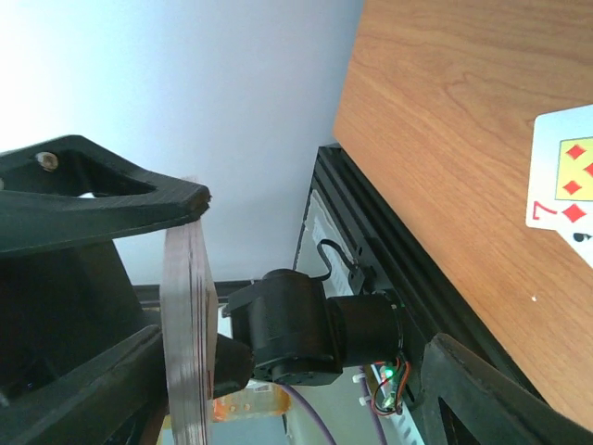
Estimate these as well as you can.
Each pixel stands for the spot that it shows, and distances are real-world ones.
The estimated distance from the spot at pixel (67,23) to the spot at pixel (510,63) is 442mm.
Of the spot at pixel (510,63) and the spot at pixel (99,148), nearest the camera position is the spot at pixel (99,148).
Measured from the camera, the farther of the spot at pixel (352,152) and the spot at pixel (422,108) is the spot at pixel (352,152).
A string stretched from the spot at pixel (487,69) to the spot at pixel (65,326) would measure 279mm.
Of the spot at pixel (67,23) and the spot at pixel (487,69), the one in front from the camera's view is the spot at pixel (487,69).
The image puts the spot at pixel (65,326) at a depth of 144mm.
